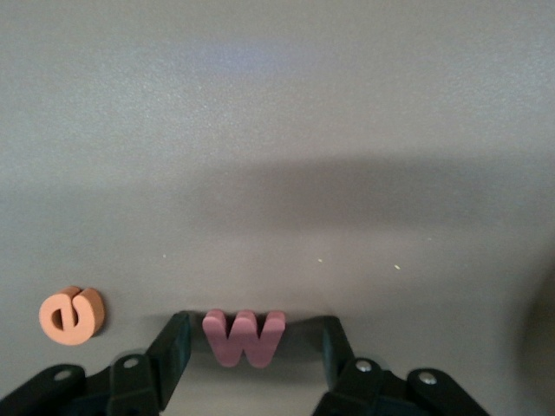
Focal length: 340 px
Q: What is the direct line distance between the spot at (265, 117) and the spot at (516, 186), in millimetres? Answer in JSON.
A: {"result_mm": 108}
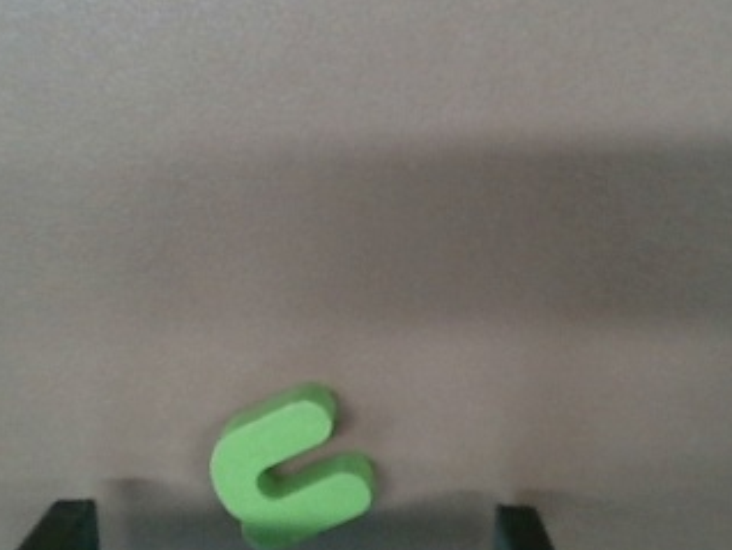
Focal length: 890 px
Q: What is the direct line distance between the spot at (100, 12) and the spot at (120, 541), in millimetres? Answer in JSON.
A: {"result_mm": 95}
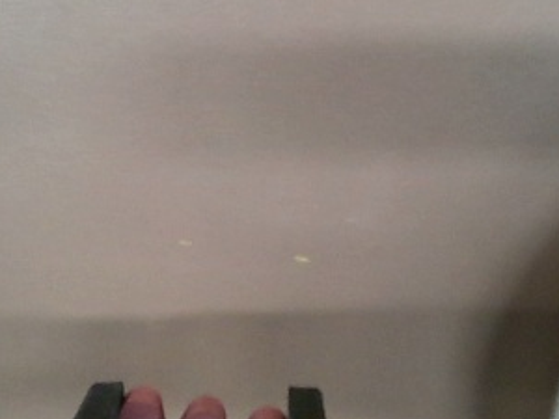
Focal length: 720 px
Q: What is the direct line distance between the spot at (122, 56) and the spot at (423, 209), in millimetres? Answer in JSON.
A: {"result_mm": 94}
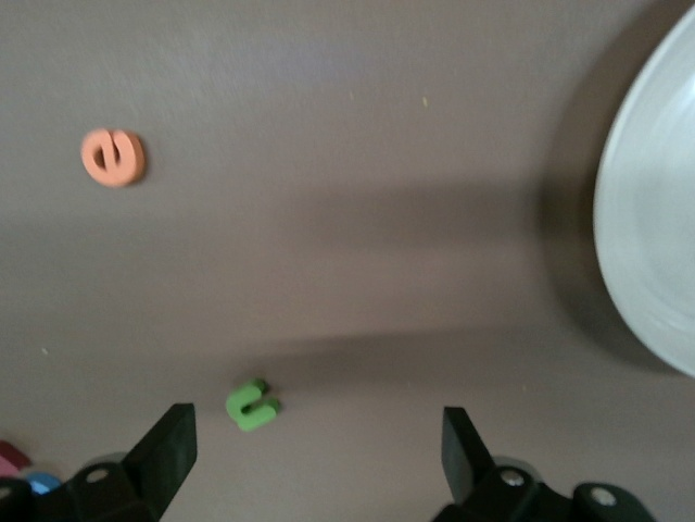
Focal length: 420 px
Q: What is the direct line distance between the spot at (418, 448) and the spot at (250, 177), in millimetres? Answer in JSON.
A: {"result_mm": 177}
